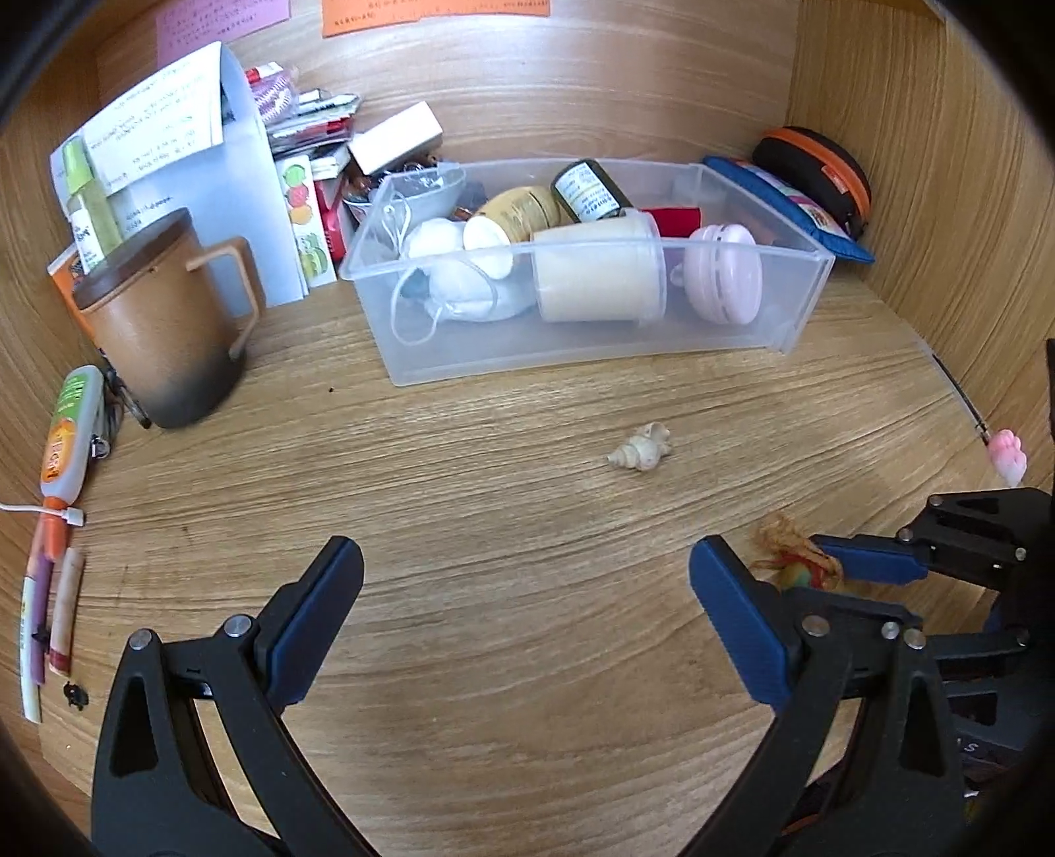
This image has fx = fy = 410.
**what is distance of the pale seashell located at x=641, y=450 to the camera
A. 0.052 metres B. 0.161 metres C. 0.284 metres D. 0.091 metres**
B

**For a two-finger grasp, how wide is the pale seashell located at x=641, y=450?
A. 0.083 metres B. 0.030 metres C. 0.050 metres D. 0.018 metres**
D

